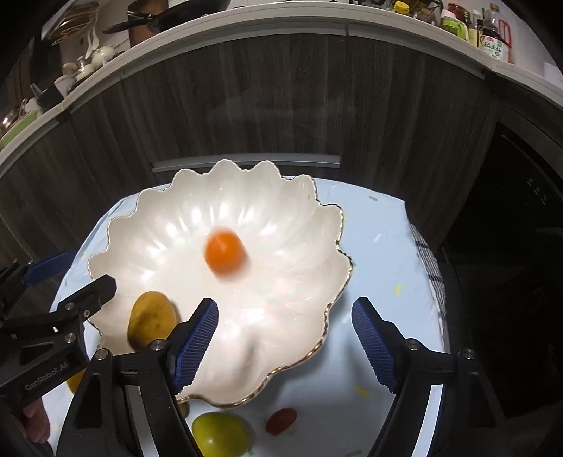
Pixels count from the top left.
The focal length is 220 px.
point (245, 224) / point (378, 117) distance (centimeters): 39.0
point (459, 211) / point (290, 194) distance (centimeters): 57.6
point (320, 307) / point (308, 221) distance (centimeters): 10.0
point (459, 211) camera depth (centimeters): 49.3
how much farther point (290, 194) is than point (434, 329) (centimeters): 8.2
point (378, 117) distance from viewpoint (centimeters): 40.1
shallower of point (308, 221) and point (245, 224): point (308, 221)
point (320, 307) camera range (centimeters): 15.8
